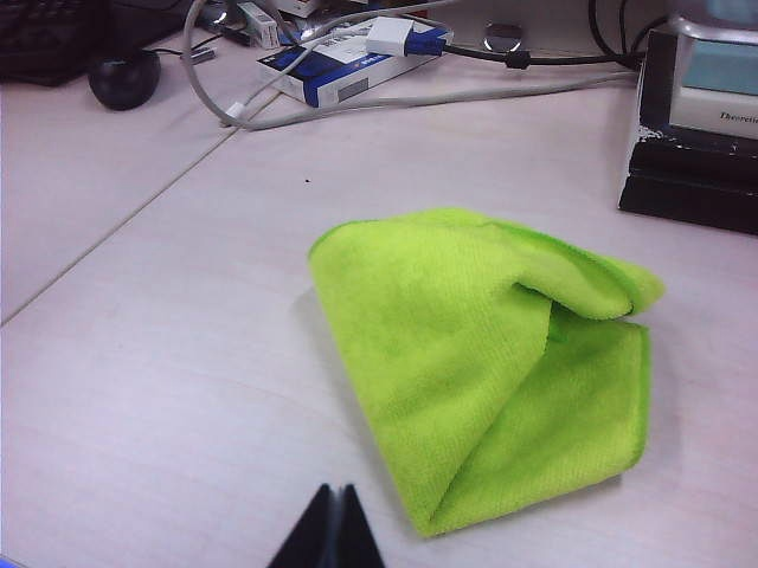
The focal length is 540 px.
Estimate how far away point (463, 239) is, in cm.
23.7
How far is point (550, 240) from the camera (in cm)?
26.1
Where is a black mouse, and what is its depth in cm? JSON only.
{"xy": [122, 82], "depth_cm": 50.8}
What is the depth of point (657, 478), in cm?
23.2
